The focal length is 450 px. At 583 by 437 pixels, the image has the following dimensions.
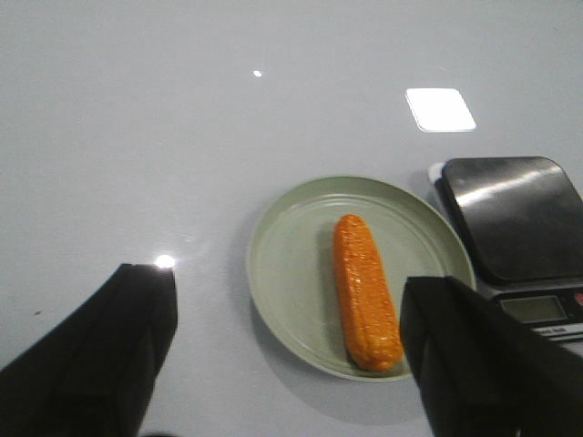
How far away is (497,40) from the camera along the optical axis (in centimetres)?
68.3

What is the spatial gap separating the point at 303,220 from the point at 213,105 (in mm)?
193

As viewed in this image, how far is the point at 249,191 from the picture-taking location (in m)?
0.446

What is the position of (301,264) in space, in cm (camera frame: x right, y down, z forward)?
(0.8, 5.8, 39.2)

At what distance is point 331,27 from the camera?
648 mm

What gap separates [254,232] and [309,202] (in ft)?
0.240

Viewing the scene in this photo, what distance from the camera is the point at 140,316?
0.088m

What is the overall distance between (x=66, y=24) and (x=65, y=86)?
0.124 metres

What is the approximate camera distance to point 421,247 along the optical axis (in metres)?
0.421

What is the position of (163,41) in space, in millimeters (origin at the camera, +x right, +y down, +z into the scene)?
(-166, -202, 579)

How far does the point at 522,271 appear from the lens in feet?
1.265

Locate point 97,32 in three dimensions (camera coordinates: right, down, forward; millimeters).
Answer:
(-248, -212, 575)

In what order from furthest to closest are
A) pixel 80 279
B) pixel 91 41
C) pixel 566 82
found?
1. pixel 566 82
2. pixel 91 41
3. pixel 80 279

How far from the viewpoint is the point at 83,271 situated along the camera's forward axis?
1.232 feet

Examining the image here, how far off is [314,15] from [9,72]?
0.405 meters

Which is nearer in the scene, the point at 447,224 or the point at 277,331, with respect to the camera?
the point at 277,331

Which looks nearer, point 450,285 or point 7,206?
point 450,285

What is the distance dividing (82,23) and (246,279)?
0.424 meters

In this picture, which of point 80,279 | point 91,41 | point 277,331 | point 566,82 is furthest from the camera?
point 566,82

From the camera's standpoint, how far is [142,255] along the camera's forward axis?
1.279ft

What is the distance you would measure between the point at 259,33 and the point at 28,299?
43.5cm

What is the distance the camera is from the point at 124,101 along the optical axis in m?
0.504
